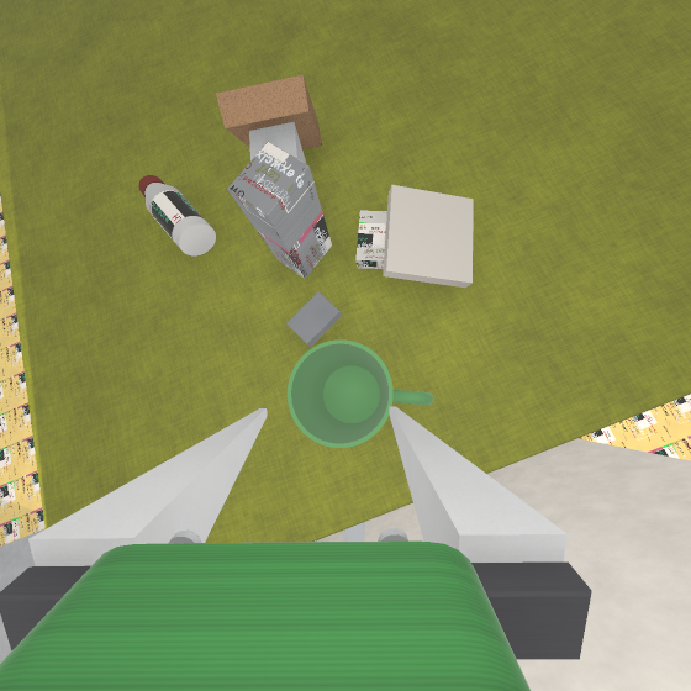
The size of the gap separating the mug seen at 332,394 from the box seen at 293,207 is 0.11 m.
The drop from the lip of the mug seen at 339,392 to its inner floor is 0.10 m.
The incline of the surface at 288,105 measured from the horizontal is 33°.
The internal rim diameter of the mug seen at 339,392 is 0.07 m.
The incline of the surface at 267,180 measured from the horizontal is 0°.
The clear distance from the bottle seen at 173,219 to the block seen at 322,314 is 0.15 m.
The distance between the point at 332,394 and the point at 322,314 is 0.09 m.
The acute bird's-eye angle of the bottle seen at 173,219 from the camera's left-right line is 48°.
